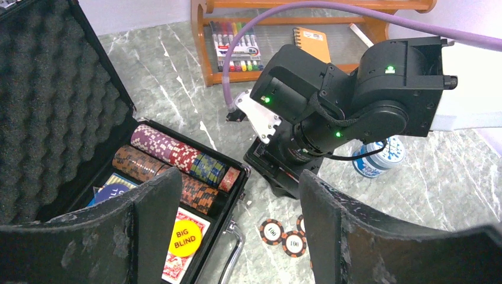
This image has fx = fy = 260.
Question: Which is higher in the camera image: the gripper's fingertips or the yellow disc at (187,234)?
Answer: The gripper's fingertips.

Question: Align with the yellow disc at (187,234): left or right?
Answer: Left.

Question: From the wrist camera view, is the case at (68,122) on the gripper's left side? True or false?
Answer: True.

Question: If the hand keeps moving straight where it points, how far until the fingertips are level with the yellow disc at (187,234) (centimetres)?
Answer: About 4.3 centimetres.

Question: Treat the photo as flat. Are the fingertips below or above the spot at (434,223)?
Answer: Above.

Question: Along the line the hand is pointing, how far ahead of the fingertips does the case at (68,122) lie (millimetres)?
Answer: About 140 millimetres.

